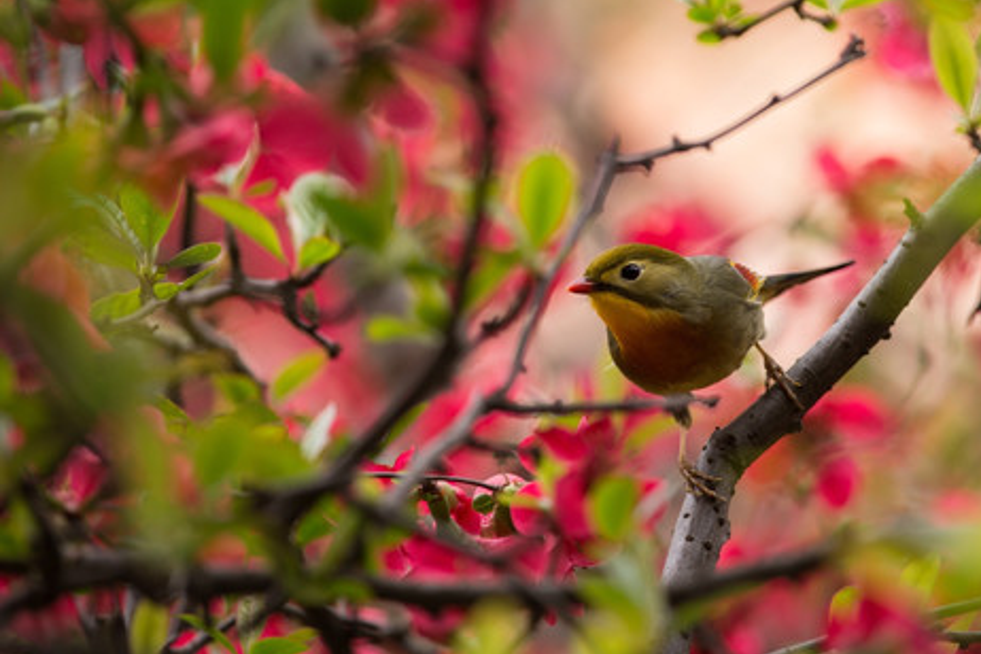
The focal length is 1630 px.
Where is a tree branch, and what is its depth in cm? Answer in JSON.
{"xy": [746, 119], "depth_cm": 50.7}
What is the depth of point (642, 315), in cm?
66.6
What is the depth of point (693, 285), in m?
0.683
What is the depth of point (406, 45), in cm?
42.6
